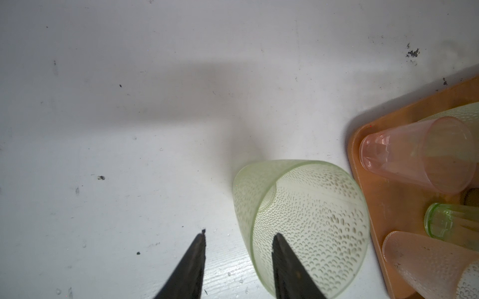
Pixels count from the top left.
Question: How far to the left or right of where the gripper is pointing is the tray at pixel (388, 197)? (Unit: cm)
Answer: Right: 22.4 centimeters

Question: Going 10 centimeters along the direction the fingers point: short of the tray at pixel (388, 197) still?
Answer: Yes

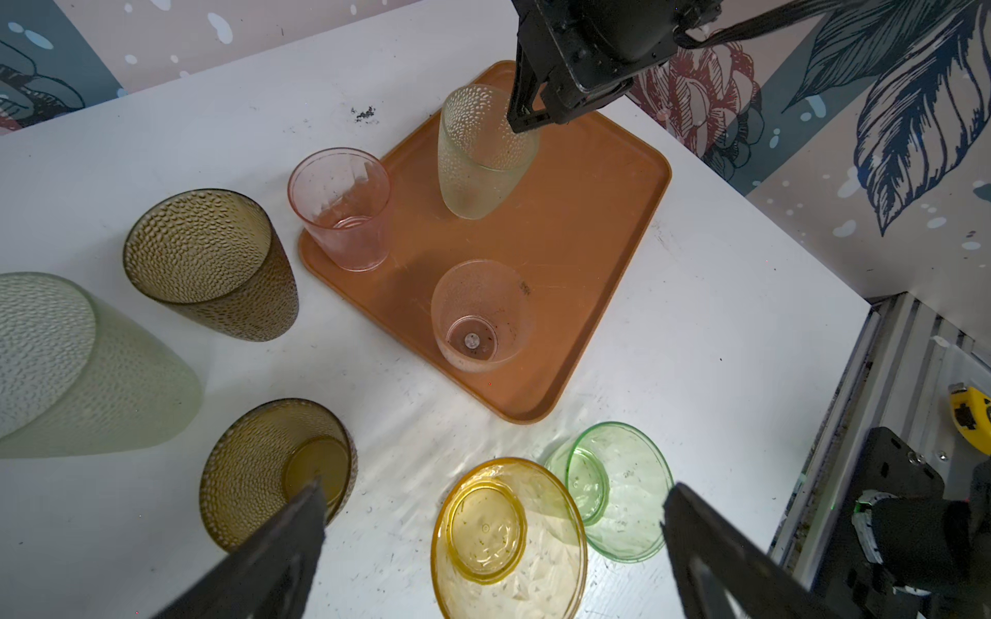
Question: How far to the left or right of where the gripper is pointing is the yellow tumbler at pixel (504, 535)? (Unit: cm)
Answer: Right: 1.0 centimeters

Question: Going 10 centimeters along the direction the fingers point: short of the tray at pixel (589, 225) still?
Answer: Yes

